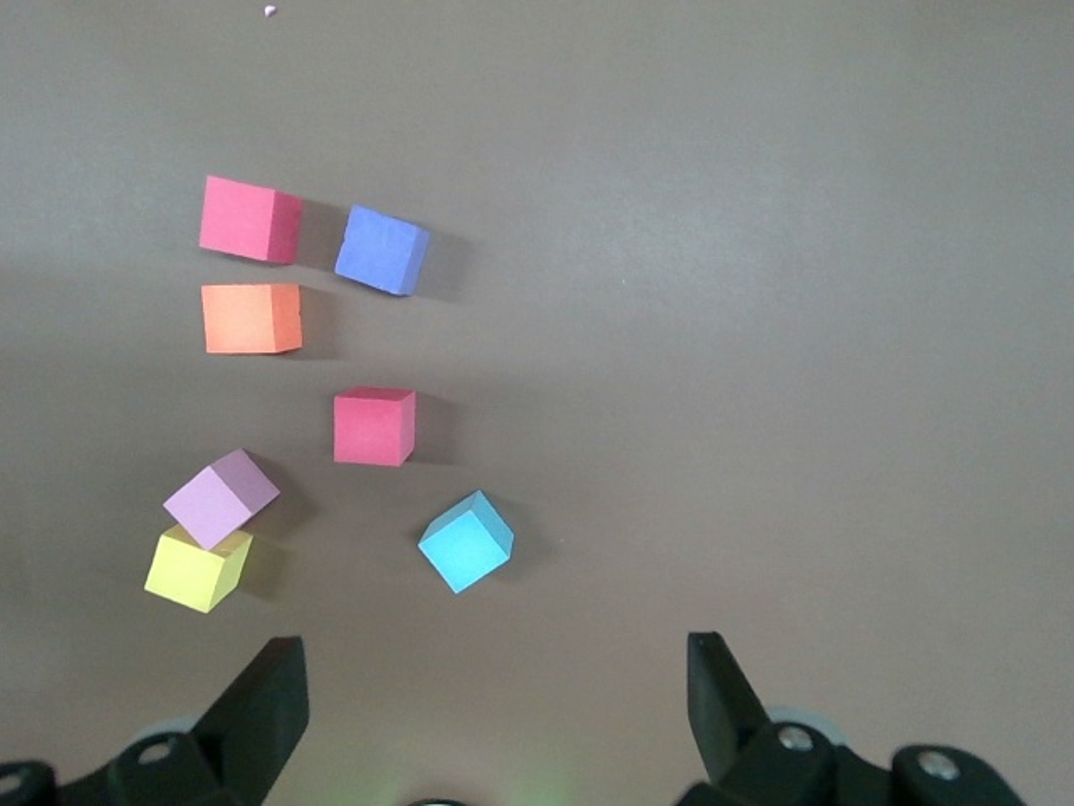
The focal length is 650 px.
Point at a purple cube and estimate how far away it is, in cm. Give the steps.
Pixel: (229, 491)
Edge pixels: (200, 473), (242, 524)
Span in pixels = sqrt((242 - 200)^2 + (524 - 473)^2) = 66 px
Actual span: about 5.8 cm
Depth = focal length * actual span / span in pixels = 650 * 5.8 / 66 = 57.1 cm
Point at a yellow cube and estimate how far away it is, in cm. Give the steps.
Pixel: (195, 578)
Edge pixels: (157, 551), (238, 577)
Span in pixels = sqrt((238 - 157)^2 + (577 - 551)^2) = 85 px
Actual span: about 7.7 cm
Depth = focal length * actual span / span in pixels = 650 * 7.7 / 85 = 58.9 cm
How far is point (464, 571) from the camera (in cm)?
59.3
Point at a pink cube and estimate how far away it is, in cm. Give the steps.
Pixel: (247, 219)
Edge pixels: (244, 255), (257, 187)
Span in pixels = sqrt((257 - 244)^2 + (255 - 187)^2) = 69 px
Actual span: about 5.7 cm
Depth = focal length * actual span / span in pixels = 650 * 5.7 / 69 = 53.7 cm
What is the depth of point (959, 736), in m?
0.664
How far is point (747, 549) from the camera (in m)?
0.638
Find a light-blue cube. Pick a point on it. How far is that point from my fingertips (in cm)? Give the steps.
Where the fingertips would meet: pixel (498, 642), depth: about 16.4 cm
Light-blue cube: pixel (467, 541), depth: about 58.8 cm
Ahead = object depth - fingertip depth = 58.8 - 16.4 = 42.4 cm
Right of the fingertips: about -5.6 cm
Down from the fingertips: about 6.3 cm
Total distance = sqrt(ahead^2 + right^2 + down^2) = sqrt(42.4^2 + (-5.6)^2 + 6.3^2) = 43.2 cm
